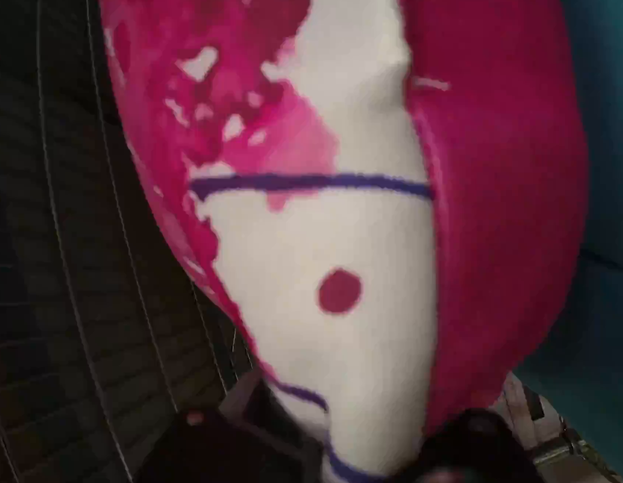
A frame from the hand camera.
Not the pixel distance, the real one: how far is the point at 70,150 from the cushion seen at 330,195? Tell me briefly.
Straight line: 28.1 cm.
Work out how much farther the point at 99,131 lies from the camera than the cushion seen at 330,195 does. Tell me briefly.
25.1 cm.
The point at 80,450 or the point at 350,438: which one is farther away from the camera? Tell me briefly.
The point at 80,450.
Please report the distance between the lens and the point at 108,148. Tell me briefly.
30.7 cm, roughly.
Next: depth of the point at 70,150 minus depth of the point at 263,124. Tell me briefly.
It's 20.4 cm farther away.
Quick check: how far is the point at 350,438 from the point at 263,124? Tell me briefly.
Straight line: 5.3 cm.
